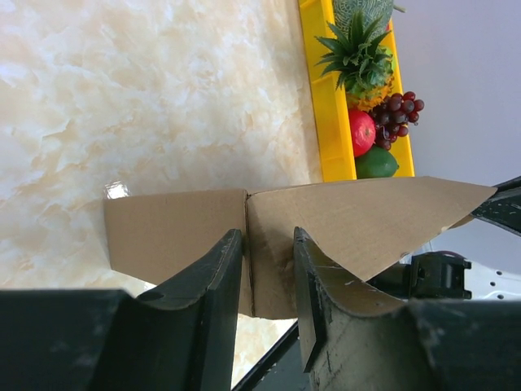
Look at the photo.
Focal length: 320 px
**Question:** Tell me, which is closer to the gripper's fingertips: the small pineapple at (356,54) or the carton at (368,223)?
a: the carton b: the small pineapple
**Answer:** a

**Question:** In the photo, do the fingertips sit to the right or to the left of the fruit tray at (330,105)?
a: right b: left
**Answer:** b

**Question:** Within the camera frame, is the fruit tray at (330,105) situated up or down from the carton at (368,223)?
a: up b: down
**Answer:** a

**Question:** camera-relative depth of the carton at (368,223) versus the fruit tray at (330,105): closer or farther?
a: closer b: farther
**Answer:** a

